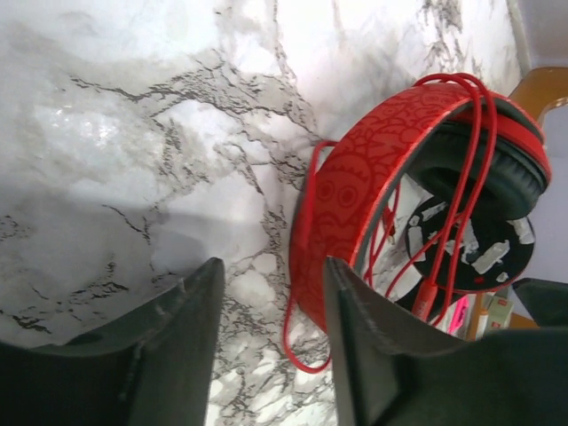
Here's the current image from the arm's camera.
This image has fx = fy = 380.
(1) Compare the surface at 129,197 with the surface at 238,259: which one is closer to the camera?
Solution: the surface at 129,197
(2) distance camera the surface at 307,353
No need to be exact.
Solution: 0.24 metres
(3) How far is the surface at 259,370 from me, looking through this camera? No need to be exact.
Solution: 0.20 metres
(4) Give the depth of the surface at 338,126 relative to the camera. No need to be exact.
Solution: 0.20 metres
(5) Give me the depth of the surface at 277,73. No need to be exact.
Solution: 0.15 metres
